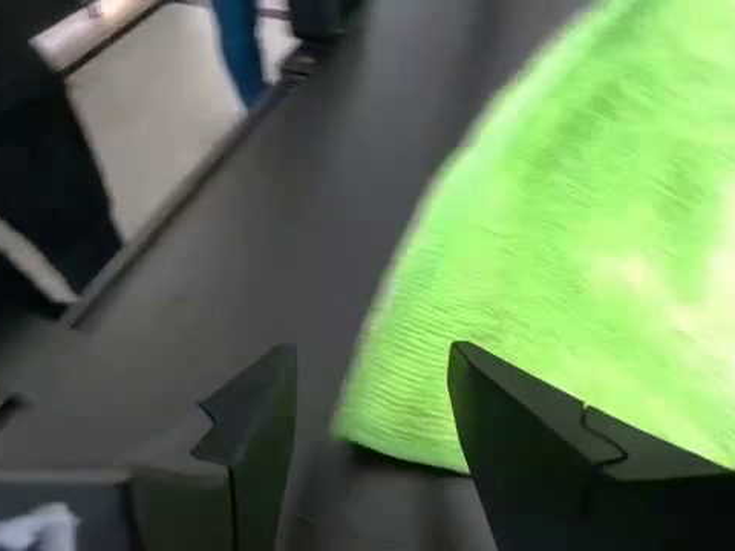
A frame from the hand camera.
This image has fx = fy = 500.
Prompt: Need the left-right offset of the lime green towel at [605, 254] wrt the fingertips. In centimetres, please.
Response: right by 8.3 cm

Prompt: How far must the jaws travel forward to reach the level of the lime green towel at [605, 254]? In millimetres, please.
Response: 61 mm

